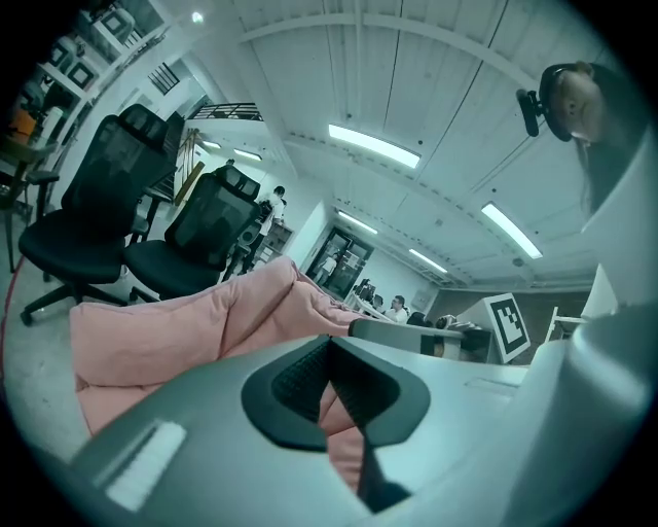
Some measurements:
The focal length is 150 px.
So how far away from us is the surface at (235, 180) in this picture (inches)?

40.1 inches

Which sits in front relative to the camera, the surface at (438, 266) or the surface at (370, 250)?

The surface at (438, 266)

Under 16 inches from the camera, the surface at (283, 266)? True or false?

False

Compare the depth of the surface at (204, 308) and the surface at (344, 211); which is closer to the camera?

The surface at (204, 308)

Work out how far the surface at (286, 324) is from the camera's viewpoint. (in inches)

20.5 inches

